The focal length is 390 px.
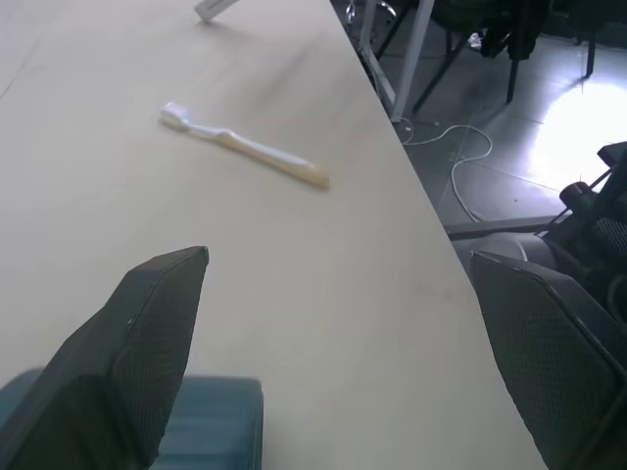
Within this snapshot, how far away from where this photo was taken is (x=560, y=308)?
0.223 ft

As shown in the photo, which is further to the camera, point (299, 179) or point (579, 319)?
point (299, 179)

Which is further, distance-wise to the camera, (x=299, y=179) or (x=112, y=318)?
(x=299, y=179)

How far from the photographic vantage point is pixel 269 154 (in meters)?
0.345

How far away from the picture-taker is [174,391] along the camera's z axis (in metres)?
0.078

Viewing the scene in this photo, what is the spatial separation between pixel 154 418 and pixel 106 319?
0.020m

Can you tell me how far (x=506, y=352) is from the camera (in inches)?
3.30

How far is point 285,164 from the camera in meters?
0.338

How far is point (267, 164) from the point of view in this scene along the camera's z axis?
0.342 metres

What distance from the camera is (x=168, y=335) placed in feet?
0.245

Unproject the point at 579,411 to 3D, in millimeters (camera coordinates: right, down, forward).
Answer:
(44, 29, 63)

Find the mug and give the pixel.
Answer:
(211, 430)

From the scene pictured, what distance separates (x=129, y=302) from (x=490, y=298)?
78 mm

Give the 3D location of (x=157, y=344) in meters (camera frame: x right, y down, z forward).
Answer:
(-0.028, 0.019, 0.069)

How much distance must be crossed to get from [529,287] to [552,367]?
0.051 feet

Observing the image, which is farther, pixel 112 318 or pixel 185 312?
pixel 185 312

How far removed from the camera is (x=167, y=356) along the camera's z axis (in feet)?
0.242
